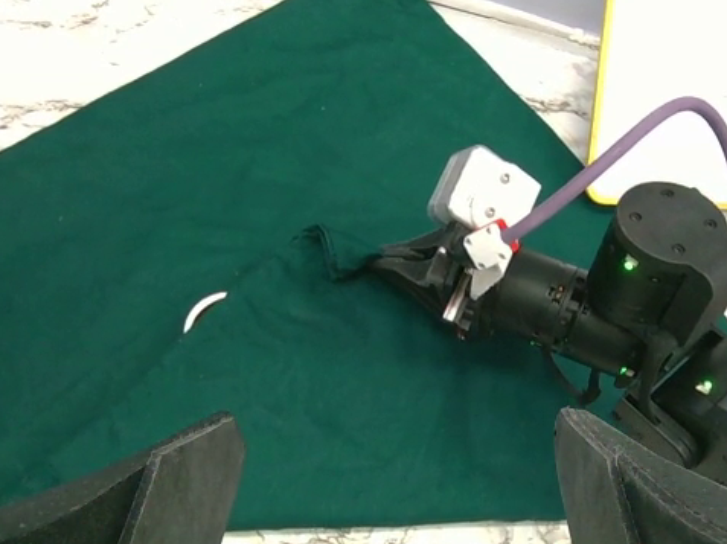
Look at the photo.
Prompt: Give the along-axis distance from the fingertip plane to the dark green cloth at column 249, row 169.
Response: 35.3 centimeters from the fingertips.

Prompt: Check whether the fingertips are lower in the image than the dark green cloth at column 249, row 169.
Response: Yes.

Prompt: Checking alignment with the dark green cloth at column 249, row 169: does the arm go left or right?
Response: Left.

